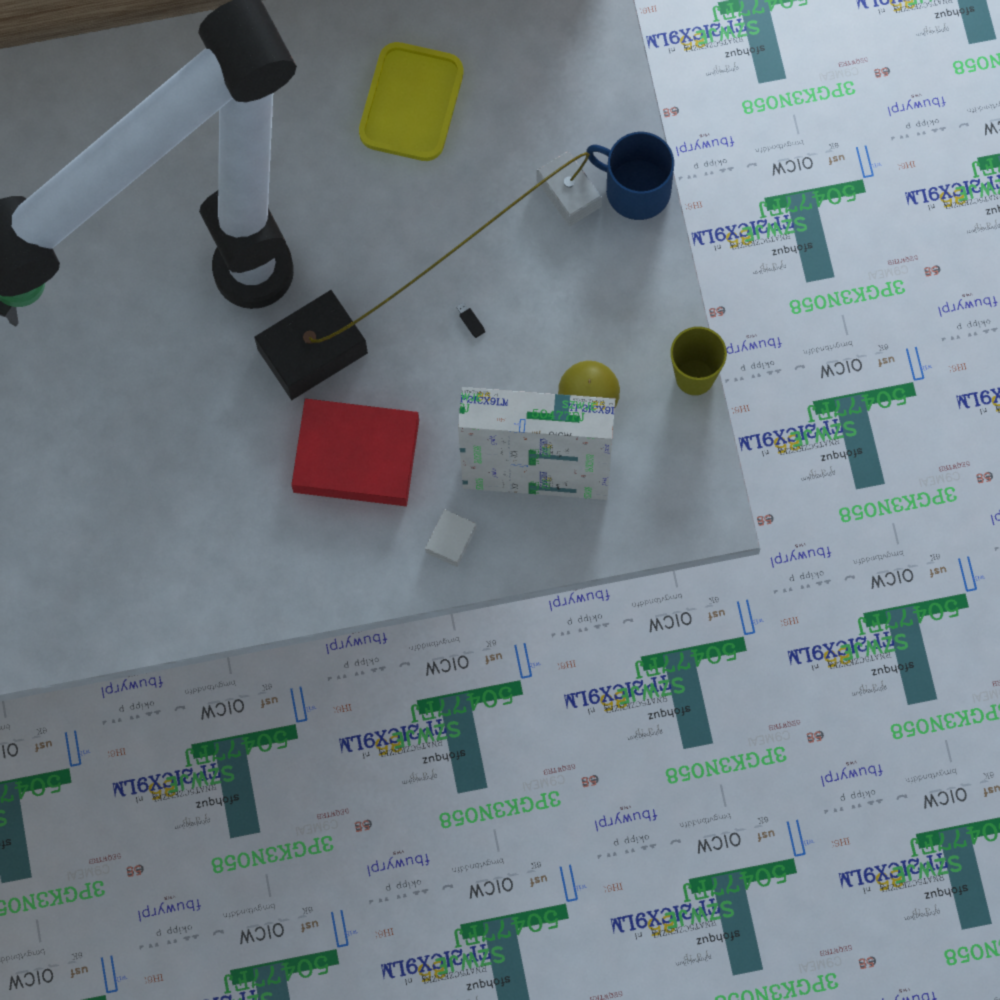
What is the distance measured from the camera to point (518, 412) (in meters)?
3.908

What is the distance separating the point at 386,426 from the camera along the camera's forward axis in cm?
415.4

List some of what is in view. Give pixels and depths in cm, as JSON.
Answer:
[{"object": "mug", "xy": [637, 174], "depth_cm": 428.9}, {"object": "plug", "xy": [470, 320], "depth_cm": 422.7}]

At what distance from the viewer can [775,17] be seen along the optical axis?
5.328 m

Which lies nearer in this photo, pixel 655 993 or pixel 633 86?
pixel 633 86

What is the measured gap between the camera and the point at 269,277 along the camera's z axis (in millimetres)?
4219

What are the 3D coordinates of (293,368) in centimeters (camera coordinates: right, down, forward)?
(-28.0, -17.9, 415.6)

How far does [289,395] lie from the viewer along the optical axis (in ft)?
13.745

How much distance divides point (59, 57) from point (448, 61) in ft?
1.817

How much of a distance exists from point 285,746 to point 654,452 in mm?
1079

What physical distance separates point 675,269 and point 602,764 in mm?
1033

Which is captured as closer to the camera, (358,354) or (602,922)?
(358,354)

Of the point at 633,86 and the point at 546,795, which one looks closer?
the point at 633,86

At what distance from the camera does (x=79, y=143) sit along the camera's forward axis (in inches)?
169.94

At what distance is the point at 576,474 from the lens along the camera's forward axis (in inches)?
159.73

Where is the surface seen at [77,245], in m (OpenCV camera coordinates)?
(-0.590, -0.355, 4.273)

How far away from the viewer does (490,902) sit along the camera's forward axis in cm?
490.0

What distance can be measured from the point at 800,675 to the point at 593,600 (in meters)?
0.360
